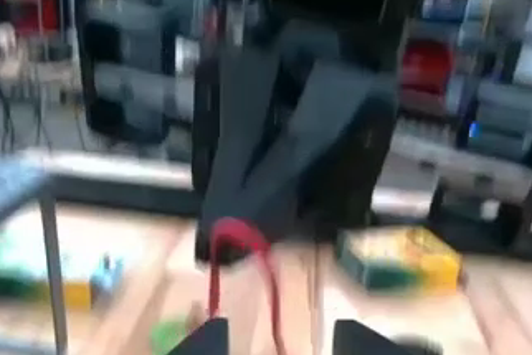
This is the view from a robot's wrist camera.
Q1. Would you say the yellow Crayola box near column 399, row 258 is left or right of the gripper?
A1. right

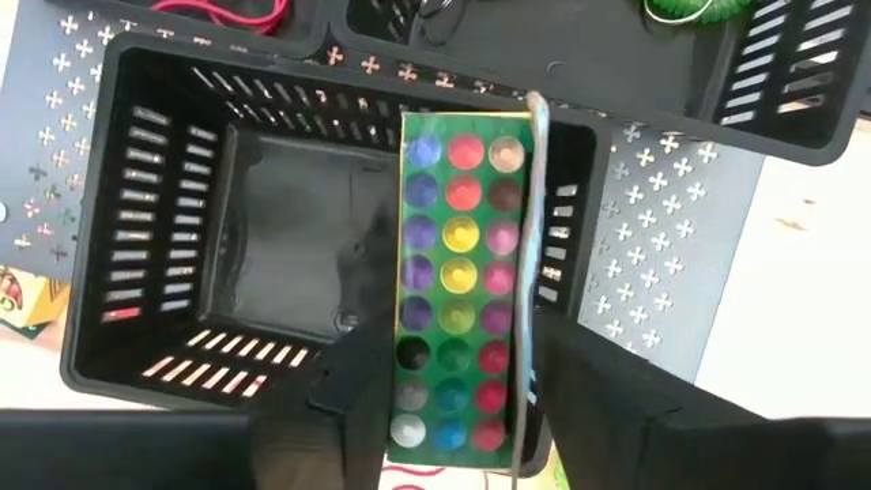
Q2. Would you say the small yellow box near column 34, row 297 is left or right of the gripper?
A2. left

